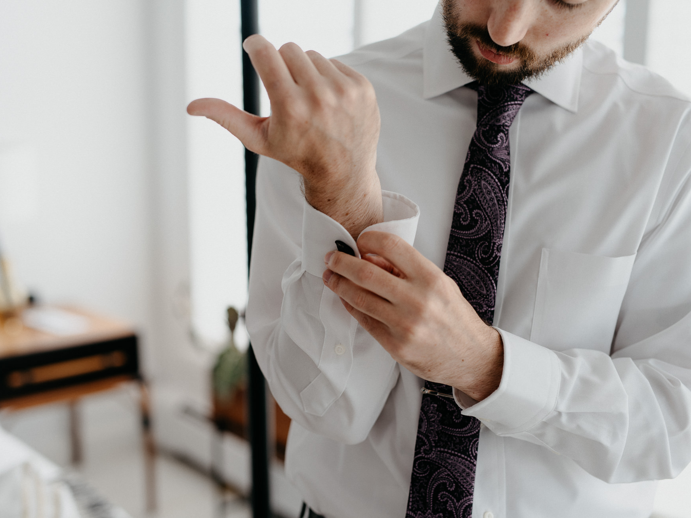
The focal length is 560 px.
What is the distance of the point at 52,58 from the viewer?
239cm

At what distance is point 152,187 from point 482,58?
2.45 m

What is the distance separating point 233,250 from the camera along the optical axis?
2.53 meters

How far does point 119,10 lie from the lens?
2560 mm

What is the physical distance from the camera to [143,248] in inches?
111

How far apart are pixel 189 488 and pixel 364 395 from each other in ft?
7.10

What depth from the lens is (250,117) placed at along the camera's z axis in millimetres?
450

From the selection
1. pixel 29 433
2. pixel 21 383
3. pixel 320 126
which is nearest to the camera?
pixel 320 126

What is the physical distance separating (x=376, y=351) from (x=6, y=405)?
1987 mm

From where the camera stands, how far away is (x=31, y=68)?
7.70 feet

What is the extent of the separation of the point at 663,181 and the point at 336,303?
0.42 m

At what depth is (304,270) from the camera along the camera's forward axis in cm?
58

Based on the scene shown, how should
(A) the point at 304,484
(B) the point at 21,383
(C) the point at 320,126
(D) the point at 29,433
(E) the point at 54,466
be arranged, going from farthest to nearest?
(D) the point at 29,433 → (B) the point at 21,383 → (E) the point at 54,466 → (A) the point at 304,484 → (C) the point at 320,126

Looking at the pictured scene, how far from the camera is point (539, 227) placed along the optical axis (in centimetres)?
68

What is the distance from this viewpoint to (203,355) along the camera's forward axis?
268 centimetres

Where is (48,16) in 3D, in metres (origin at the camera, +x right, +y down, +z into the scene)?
(-1.26, -1.03, 2.36)

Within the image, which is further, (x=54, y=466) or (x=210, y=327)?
(x=210, y=327)

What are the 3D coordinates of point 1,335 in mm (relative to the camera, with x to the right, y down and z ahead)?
(-1354, 302, 2196)

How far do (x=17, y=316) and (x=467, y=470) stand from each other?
2.23m

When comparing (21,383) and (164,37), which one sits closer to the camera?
(21,383)

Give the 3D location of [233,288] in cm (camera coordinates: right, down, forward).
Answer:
(-52, 14, 256)

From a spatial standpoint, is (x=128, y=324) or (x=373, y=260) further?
(x=128, y=324)

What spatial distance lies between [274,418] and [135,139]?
4.99 ft
